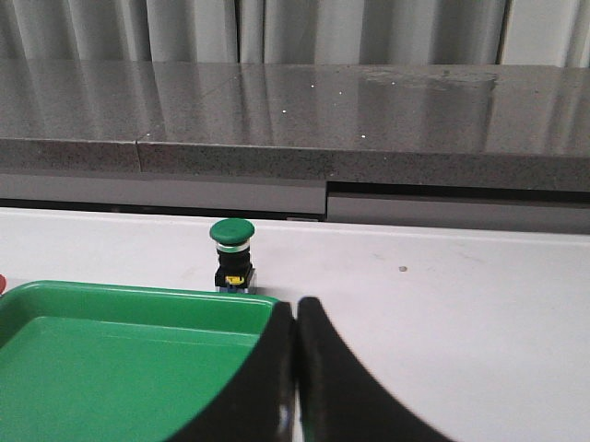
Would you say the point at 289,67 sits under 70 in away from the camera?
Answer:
yes
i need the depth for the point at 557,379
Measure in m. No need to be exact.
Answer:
roughly 0.34 m
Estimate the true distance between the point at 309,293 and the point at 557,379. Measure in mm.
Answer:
roughly 208 mm
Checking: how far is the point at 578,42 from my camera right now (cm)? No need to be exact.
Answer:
roughly 92 cm
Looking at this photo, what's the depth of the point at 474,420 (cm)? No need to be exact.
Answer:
roughly 31 cm
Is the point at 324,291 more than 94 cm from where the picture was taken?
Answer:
no
